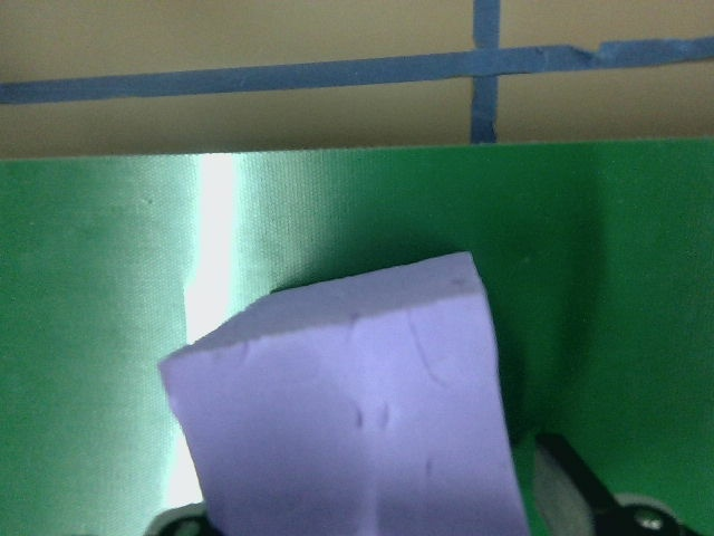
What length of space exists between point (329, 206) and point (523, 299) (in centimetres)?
6.0

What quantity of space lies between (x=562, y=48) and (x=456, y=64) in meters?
0.040

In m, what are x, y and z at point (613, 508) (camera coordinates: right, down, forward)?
(0.054, 0.052, 0.111)

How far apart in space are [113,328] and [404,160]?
105 millimetres

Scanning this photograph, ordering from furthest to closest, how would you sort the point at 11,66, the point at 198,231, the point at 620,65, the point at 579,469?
the point at 11,66 > the point at 620,65 > the point at 198,231 > the point at 579,469

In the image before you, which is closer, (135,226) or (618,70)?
(135,226)

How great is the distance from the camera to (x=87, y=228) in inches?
6.34

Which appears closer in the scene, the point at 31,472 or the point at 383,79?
the point at 31,472

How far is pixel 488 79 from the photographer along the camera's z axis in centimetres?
20.2

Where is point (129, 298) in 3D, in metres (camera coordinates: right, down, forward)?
(-0.072, 0.010, 0.161)

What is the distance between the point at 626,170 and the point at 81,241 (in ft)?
0.524

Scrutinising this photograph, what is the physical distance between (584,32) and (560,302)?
11.6 centimetres

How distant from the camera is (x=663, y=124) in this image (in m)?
0.193

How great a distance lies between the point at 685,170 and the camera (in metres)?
0.131

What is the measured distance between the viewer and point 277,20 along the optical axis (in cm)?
21.3

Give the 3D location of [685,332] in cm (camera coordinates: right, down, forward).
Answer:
(8.5, 1.7, 13.6)

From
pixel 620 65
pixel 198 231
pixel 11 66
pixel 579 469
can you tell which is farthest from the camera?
pixel 11 66

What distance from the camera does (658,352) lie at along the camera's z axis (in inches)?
5.41

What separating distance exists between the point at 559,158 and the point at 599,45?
8.9 centimetres

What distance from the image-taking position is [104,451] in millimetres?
168

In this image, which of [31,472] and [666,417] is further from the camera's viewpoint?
[31,472]

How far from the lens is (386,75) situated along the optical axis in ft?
0.682

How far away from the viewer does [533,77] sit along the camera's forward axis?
19.9cm
